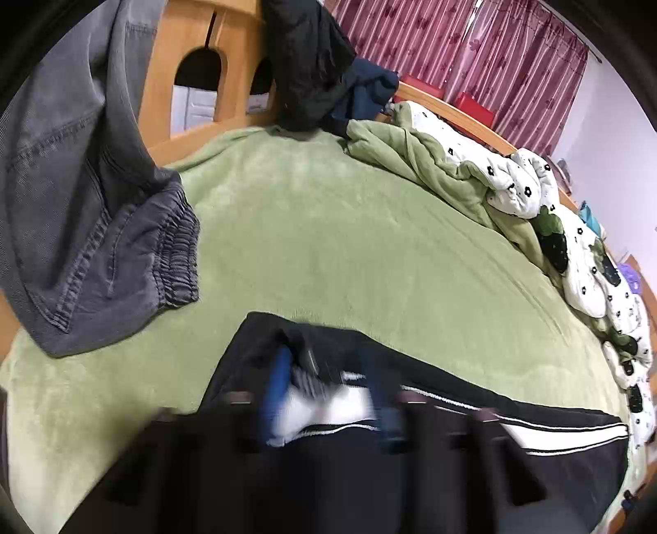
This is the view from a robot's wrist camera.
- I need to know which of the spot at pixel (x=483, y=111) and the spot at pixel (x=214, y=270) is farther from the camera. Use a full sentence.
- Given the spot at pixel (x=483, y=111) and the spot at pixel (x=214, y=270), the farther one from the lens is the spot at pixel (x=483, y=111).
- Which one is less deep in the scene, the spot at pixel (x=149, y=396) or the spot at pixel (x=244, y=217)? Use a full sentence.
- In this photo, of the spot at pixel (x=149, y=396) and the spot at pixel (x=244, y=217), the one closer to the camera is the spot at pixel (x=149, y=396).
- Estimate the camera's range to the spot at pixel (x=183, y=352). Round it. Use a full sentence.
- The distance from the camera to the spot at pixel (x=183, y=352) is 7 in.
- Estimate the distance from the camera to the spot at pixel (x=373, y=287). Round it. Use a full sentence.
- The spot at pixel (x=373, y=287) is at a depth of 12 in.
